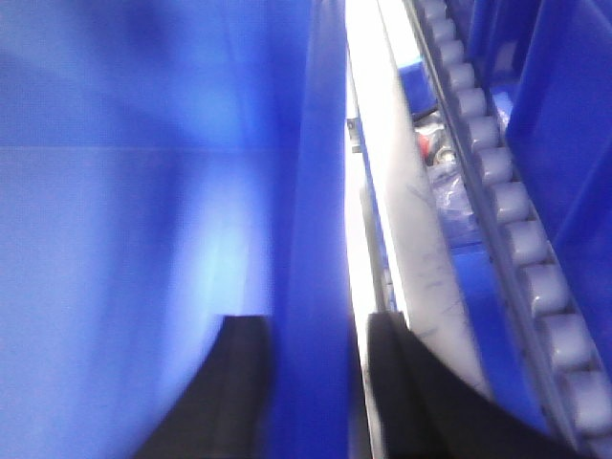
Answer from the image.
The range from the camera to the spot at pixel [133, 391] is 26.3 centimeters.
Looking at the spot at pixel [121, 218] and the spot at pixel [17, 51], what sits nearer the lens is the spot at pixel [17, 51].
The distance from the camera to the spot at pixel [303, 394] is 11.3 centimeters.
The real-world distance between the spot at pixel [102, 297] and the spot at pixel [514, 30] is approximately 35.4 centimeters.
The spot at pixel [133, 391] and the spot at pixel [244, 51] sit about 20.0 centimeters from each other.
